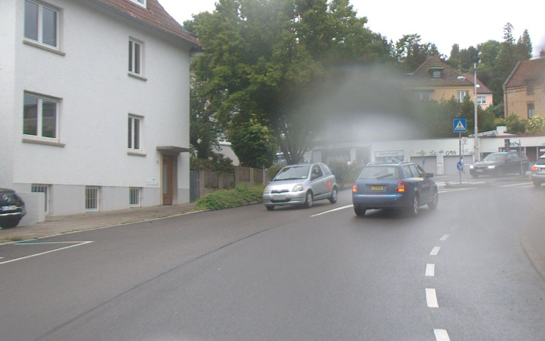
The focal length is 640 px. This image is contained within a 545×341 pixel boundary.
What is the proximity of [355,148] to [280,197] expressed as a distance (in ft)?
133

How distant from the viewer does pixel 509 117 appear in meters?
71.3

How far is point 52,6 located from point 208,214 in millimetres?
8570

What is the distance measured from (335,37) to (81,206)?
13.8 meters

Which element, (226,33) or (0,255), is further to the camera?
(226,33)

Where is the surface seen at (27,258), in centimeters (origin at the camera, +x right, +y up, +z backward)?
(-440, -150, -1175)

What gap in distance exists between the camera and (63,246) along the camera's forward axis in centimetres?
1352

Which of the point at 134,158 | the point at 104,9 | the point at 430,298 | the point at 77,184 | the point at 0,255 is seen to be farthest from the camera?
the point at 134,158

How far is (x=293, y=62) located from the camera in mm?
28807

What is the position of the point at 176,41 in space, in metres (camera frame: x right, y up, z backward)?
(-4.36, 5.61, -29.40)

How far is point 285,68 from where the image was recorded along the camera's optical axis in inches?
1183

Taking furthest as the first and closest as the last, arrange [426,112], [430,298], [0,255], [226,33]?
1. [426,112]
2. [226,33]
3. [0,255]
4. [430,298]

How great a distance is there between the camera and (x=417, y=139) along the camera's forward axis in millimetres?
59107

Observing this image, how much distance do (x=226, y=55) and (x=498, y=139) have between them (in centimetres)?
3653

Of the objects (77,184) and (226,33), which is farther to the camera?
(226,33)

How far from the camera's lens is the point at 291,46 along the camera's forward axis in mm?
32424

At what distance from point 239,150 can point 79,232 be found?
87.2 feet

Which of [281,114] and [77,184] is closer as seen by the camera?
[77,184]

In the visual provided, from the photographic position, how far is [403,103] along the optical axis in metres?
66.3

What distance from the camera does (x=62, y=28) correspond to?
22.5 meters

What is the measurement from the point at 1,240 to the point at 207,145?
75.4ft

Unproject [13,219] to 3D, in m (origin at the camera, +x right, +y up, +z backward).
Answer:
(-7.09, -1.27, -17.92)

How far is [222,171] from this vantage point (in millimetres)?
34885
